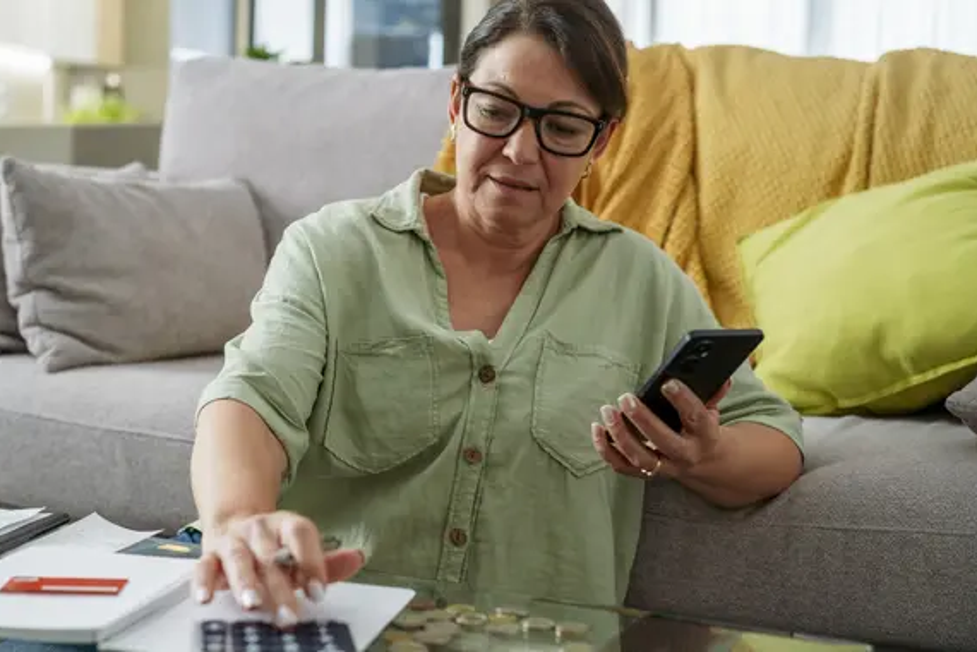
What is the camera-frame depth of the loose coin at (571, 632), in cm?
89.6
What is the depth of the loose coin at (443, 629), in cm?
87.9
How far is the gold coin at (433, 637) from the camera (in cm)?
86.0
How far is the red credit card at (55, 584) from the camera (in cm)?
88.0
